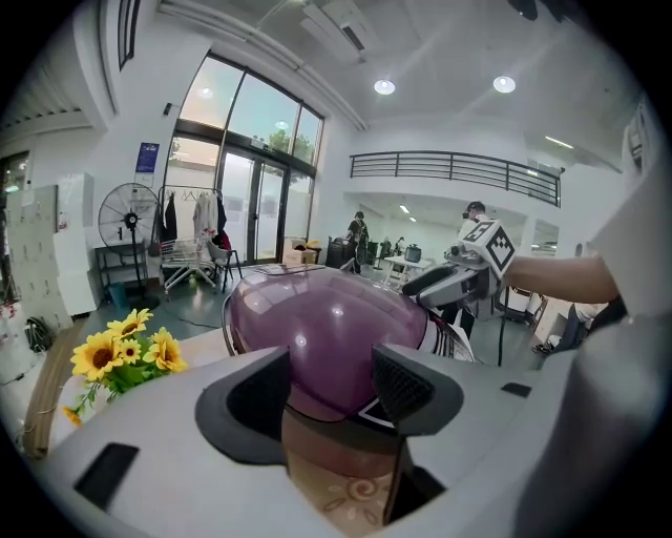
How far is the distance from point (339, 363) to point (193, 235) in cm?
323.2

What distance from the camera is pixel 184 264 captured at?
171.4cm

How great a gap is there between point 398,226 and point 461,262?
22.900ft

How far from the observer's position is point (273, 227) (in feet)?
12.140

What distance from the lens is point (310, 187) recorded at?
4.222 metres

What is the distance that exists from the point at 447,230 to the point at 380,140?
13.888 ft

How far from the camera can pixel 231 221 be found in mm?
2838

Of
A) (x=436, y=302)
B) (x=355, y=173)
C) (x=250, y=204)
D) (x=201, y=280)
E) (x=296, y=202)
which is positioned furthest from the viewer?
(x=355, y=173)

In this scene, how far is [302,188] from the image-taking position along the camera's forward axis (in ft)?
13.253

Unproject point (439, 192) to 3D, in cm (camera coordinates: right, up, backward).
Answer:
(282.8, 200.8, -343.9)

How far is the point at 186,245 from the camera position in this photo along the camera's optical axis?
1988 mm

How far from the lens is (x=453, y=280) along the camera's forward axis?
19.2cm

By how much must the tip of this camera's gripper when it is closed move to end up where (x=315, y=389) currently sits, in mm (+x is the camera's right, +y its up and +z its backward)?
(-17, -18, 29)

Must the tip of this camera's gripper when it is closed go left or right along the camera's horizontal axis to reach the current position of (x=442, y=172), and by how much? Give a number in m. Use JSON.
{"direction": "right", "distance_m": 2.939}

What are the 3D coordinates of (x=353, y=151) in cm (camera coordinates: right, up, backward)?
(76.0, 404.5, -468.8)

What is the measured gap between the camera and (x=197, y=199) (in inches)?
77.92

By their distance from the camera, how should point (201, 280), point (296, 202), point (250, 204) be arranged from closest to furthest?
point (201, 280), point (250, 204), point (296, 202)

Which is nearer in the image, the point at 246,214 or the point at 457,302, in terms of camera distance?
the point at 457,302

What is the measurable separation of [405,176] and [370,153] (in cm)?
143.3

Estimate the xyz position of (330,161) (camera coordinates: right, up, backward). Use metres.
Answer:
(-0.027, 3.146, -4.084)

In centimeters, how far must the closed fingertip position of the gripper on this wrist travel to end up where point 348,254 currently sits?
431.4

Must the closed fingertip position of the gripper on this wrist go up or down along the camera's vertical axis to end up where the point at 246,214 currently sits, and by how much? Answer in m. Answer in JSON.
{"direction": "up", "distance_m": 1.219}

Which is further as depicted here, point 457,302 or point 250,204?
point 250,204

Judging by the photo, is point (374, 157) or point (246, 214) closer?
point (246, 214)

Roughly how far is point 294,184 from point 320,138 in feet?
5.763

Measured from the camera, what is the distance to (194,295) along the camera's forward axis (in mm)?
1787

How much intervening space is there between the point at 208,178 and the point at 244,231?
129.3 cm
